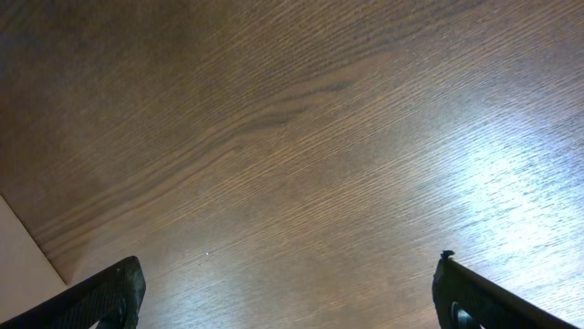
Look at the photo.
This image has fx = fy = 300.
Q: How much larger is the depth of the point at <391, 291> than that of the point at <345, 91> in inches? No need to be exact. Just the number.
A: 2
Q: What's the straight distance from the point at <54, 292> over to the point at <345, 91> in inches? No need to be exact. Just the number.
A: 15
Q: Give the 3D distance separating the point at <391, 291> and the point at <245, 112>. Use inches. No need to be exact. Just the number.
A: 8
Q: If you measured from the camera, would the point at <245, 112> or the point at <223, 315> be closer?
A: point at <245, 112>
